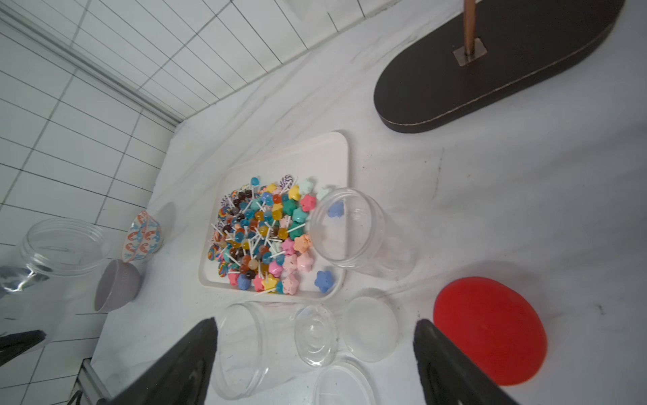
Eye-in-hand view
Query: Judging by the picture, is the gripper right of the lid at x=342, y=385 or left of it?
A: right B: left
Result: B
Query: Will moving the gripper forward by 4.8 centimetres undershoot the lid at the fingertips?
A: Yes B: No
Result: A
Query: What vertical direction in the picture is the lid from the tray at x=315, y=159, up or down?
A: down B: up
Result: A
